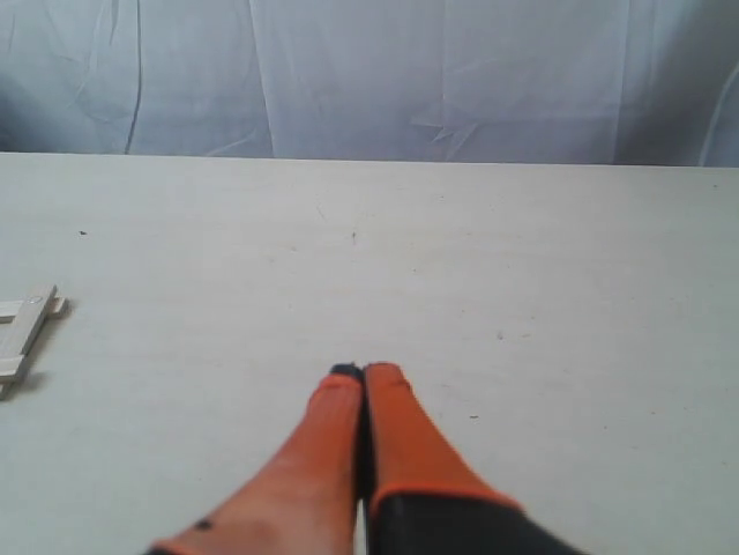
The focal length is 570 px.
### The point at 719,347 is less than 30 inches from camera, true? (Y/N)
Y.

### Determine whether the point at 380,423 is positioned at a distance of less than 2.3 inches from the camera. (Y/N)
N.

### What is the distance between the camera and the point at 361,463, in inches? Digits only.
3.9

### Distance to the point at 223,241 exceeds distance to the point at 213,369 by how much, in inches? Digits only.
5.7

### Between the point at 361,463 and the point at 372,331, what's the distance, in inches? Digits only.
12.7

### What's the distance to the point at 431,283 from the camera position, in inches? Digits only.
18.5

